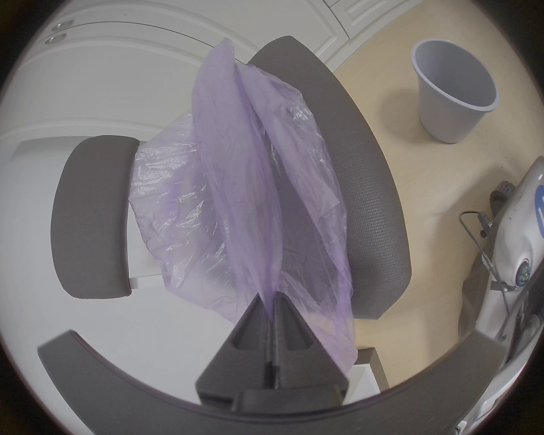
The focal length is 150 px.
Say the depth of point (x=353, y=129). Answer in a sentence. I'd estimate 9.3 cm.
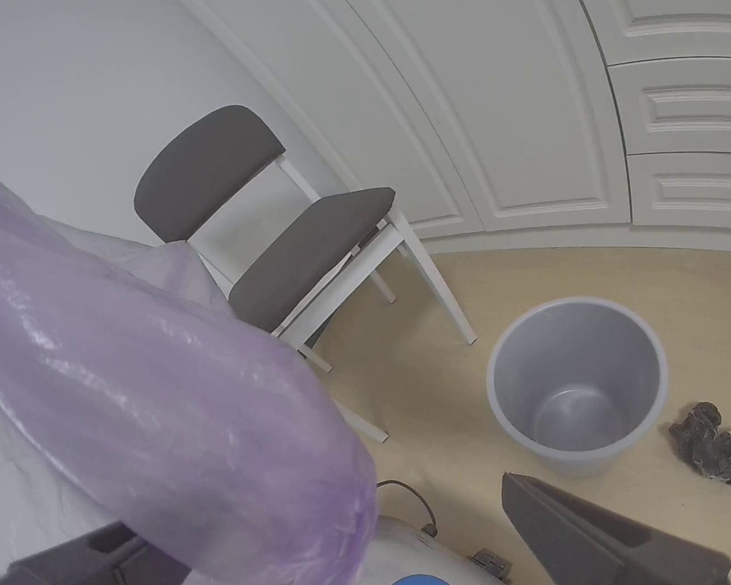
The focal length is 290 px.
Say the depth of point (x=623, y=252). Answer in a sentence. I'd estimate 60.2 cm.
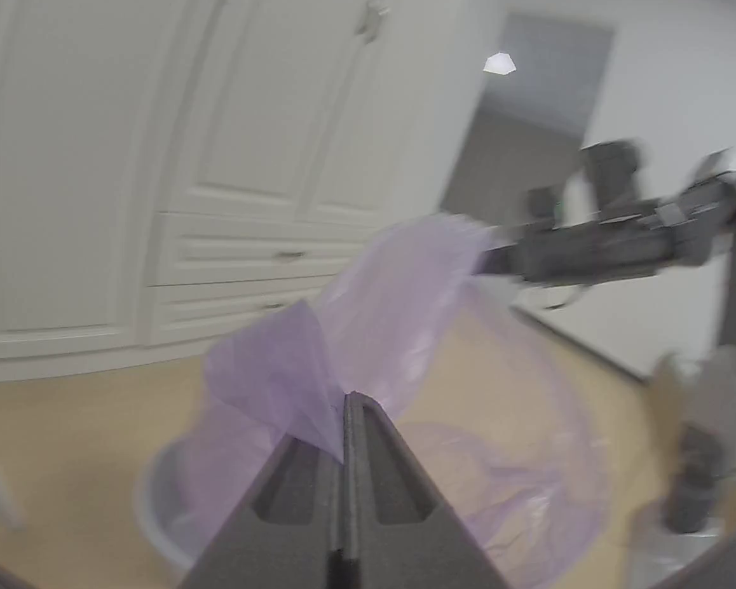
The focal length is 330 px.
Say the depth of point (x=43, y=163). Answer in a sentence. I'd estimate 36.5 cm.
